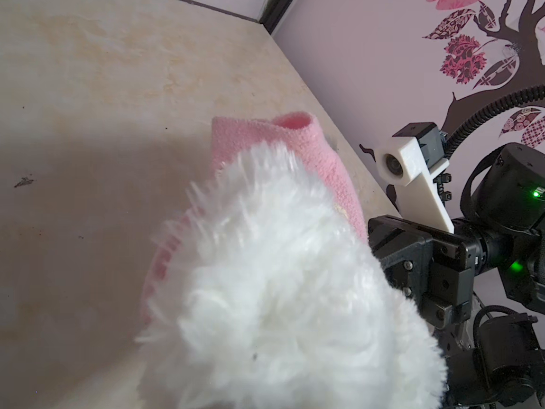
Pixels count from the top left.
Guess how far the surface at x=38, y=318 is from the lens.

0.248 metres

what is distance of the surface at x=192, y=7 to the camera

0.618 metres

Compared to the surface at x=63, y=254, how much farther from the lens is the surface at x=392, y=45?

0.388 metres

depth of the surface at x=194, y=64

0.523 metres

Need the closer of the surface at x=99, y=142 and the surface at x=348, y=21 to the camera.

The surface at x=99, y=142

